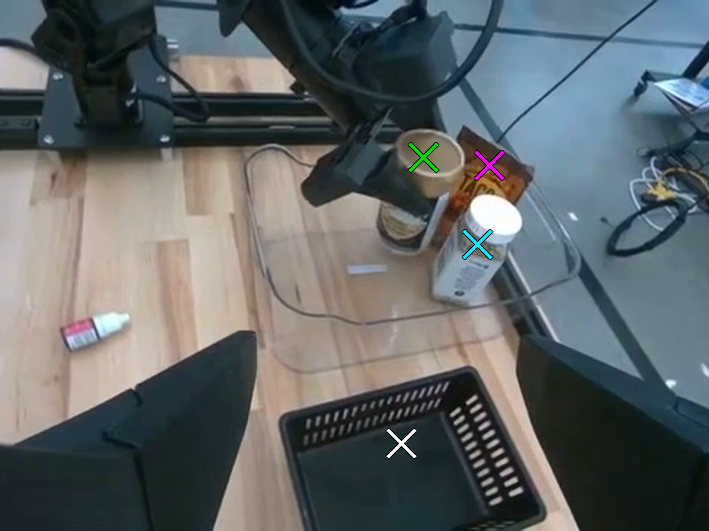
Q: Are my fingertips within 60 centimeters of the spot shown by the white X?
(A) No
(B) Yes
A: B
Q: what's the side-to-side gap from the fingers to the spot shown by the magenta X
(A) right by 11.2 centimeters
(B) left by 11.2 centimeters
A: A
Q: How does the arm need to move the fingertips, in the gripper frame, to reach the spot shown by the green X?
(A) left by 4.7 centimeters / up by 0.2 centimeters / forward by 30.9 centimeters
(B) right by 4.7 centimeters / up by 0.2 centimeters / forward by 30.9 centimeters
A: B
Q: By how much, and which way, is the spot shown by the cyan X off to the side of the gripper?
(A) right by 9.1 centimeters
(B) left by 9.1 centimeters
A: A
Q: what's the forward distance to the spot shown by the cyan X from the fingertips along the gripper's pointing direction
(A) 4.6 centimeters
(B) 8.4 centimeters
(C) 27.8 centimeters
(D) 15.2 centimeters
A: C
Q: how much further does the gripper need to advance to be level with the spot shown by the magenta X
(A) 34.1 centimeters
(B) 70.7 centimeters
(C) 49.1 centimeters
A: A
